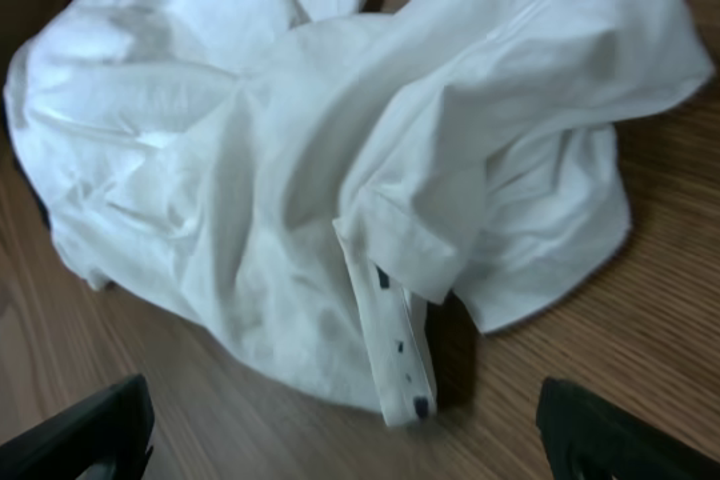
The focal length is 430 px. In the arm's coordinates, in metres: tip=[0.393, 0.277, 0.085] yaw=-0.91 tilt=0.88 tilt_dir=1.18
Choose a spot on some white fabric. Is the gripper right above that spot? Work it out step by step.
White fabric: at (271, 148)
Where the gripper would land: (475, 387)
Offset right in the image ~ -0.076 m
Offset up in the image ~ 0.106 m
Image right, in the arm's axes = (cos(yaw), sin(yaw)) = (cos(-0.91), sin(-0.91)) = (0.614, -0.790)
Image up, in the arm's axes = (-sin(yaw), cos(yaw)) = (0.790, 0.614)
Move = offset right * image right + offset up * image up = -0.076 * (0.614, -0.790) + 0.106 * (0.790, 0.614) = (0.037, 0.125) m
Goal = tip + move = (0.393, 0.277) + (0.037, 0.125) = (0.430, 0.402) m
Distance to move = sqrt(0.037**2 + 0.125**2) = 0.130 m
Lined up (within 0.02 m)? 0.130 >= 0.02, so no
